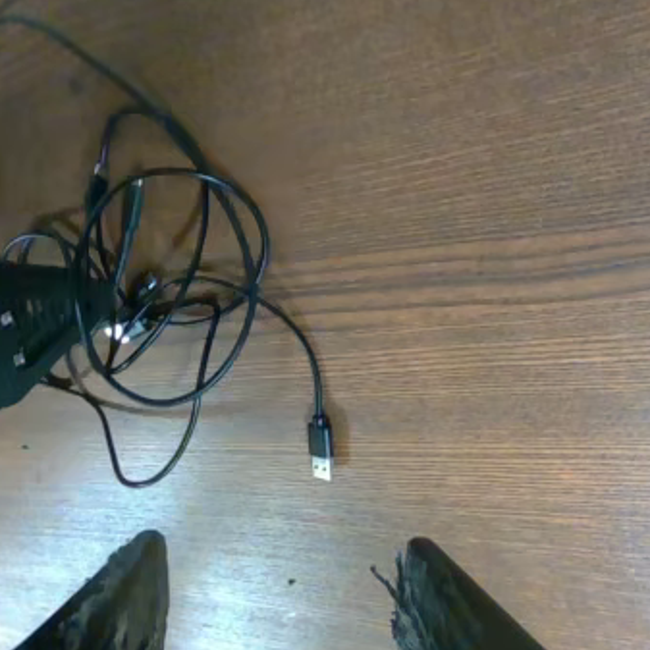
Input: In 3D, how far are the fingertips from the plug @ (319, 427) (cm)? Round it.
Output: 24 centimetres
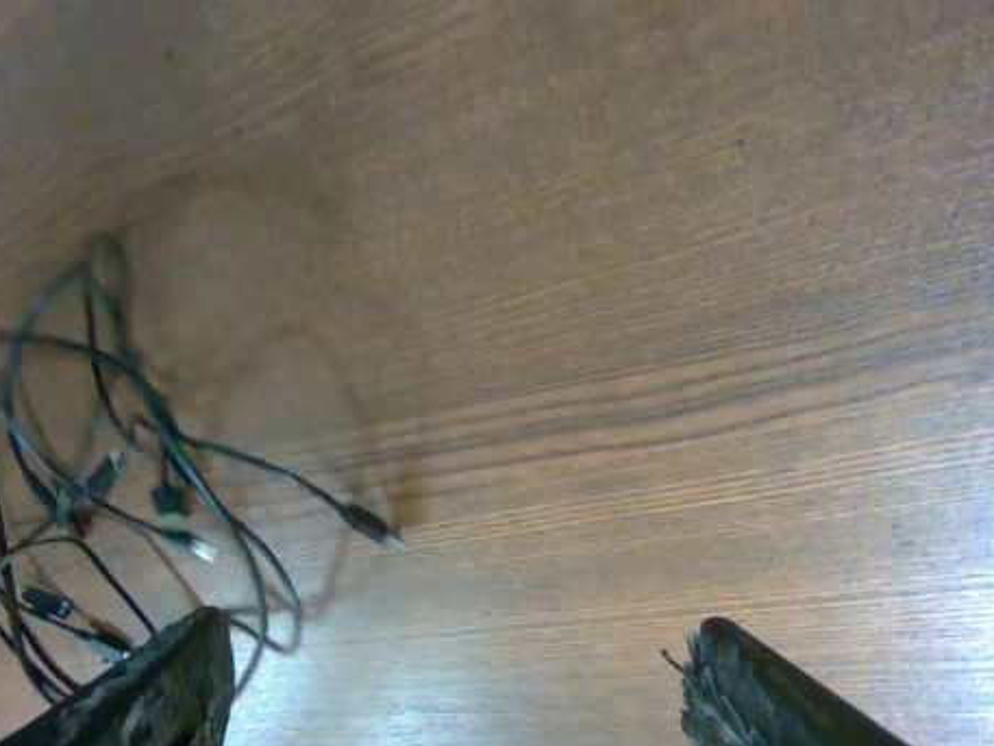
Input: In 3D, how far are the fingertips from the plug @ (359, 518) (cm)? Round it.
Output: 25 centimetres
